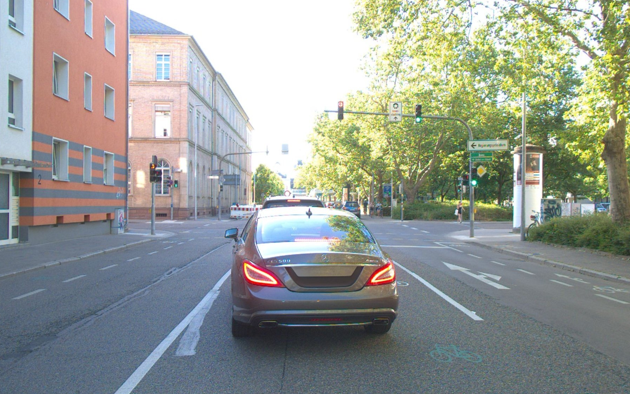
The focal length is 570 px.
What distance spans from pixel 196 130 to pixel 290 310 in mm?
40466

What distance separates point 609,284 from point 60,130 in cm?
1737

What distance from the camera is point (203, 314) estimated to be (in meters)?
7.80

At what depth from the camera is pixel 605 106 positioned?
57.3ft

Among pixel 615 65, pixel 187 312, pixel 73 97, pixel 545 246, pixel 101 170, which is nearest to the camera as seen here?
pixel 187 312

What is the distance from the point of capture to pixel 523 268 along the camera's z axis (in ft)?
46.2

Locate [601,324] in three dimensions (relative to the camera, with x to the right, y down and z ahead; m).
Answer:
(3.78, 1.60, 7.48)

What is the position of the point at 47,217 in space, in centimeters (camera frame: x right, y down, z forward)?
(-880, 66, 1872)

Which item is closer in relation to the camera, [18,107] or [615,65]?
[615,65]

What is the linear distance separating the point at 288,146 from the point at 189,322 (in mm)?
41097

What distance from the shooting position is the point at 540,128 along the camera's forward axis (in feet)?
156

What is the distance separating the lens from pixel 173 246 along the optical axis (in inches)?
785

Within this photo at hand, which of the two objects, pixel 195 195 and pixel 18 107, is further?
pixel 195 195

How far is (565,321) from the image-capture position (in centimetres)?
761

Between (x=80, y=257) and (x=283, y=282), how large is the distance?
38.9ft

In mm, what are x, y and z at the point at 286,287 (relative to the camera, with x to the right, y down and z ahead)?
(-278, 849, 5633)

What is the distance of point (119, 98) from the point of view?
85.6 feet

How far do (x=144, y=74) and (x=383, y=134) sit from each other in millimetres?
20392

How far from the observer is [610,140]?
56.1 ft

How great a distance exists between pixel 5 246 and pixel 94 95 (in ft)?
27.1

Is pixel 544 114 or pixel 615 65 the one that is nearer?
pixel 615 65

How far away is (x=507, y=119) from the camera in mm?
48105

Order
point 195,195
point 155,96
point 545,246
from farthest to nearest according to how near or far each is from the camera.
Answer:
point 195,195
point 155,96
point 545,246
